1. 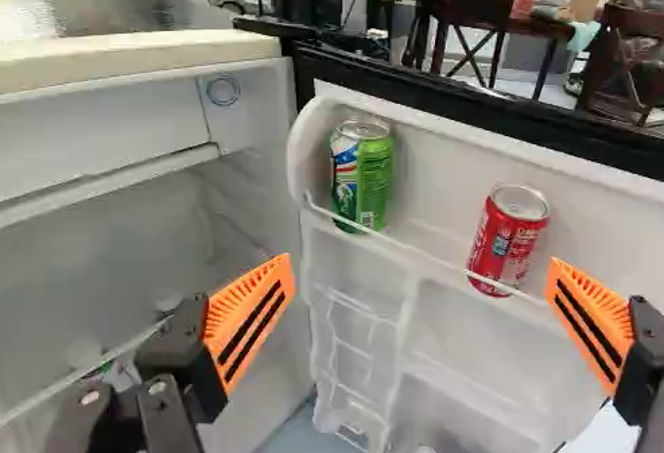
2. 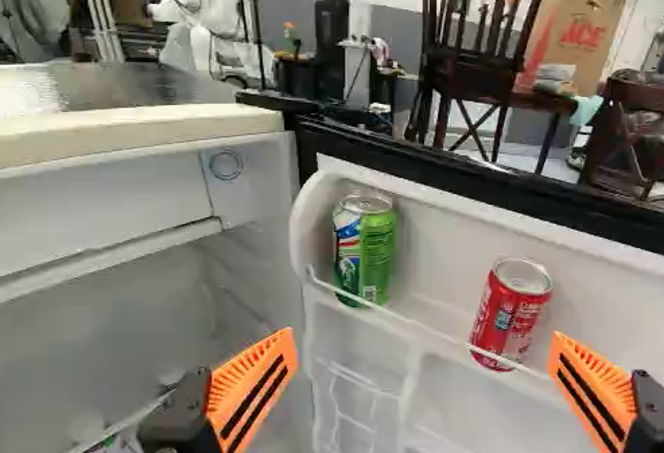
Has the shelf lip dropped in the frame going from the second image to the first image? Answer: no
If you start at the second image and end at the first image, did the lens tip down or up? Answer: down
